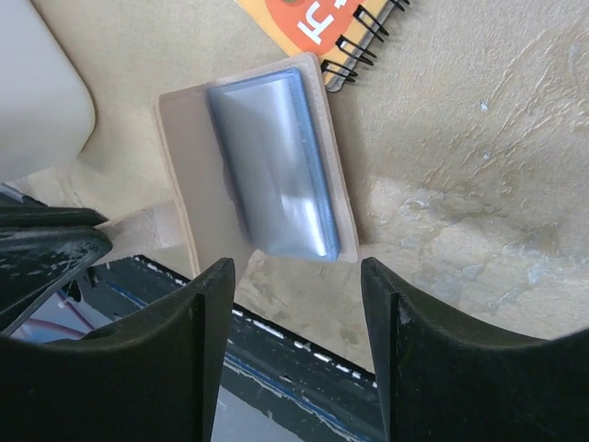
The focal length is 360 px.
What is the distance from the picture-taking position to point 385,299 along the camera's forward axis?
0.109 meters

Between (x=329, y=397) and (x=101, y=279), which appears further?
(x=101, y=279)

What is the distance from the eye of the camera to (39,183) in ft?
1.332

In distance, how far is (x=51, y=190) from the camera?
0.396 m

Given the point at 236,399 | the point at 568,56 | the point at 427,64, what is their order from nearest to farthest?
the point at 568,56
the point at 427,64
the point at 236,399

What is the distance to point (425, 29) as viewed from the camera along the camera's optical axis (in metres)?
0.138

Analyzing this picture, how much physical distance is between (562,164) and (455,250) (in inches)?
2.25

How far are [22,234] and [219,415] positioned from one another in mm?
336

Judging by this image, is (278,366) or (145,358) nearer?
(145,358)

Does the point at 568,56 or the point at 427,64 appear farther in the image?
the point at 427,64

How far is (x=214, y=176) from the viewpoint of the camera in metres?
0.181

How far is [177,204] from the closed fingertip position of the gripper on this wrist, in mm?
58

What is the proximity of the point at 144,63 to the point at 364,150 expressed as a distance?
6.17 inches

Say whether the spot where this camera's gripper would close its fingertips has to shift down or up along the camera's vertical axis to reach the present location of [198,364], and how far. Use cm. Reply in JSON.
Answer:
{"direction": "down", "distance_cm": 2.1}

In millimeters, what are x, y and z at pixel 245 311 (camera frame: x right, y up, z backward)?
(-44, -69, -290)

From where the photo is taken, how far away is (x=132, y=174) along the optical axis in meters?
0.292

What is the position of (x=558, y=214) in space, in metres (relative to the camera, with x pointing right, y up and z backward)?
(0.102, 0.005, -0.141)

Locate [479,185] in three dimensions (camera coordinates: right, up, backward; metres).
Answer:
(0.076, 0.017, -0.152)

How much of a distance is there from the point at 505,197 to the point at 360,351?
138 mm

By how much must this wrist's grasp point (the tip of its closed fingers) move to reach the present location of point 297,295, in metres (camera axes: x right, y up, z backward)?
(-0.001, -0.031, -0.098)

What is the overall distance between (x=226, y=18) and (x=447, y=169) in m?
0.133

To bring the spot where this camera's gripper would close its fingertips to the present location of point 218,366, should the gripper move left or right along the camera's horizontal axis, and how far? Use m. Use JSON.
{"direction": "left", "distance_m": 0.026}

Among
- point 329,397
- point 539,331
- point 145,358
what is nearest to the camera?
point 145,358

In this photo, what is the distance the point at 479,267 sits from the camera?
16.8 centimetres

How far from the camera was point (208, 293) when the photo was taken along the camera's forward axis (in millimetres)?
105

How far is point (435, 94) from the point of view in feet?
0.479

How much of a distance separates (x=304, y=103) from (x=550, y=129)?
0.096 metres
